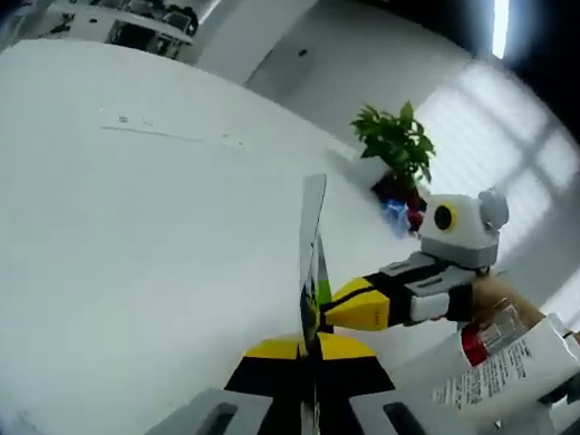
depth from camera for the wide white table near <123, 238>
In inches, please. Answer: 6.2 in
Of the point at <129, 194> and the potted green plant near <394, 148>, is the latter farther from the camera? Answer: yep
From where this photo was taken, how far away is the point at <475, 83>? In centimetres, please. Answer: 153.2 cm
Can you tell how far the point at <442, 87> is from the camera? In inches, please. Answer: 69.0 in
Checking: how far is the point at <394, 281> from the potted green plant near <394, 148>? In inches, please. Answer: 26.5 in
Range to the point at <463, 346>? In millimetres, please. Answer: 112 mm
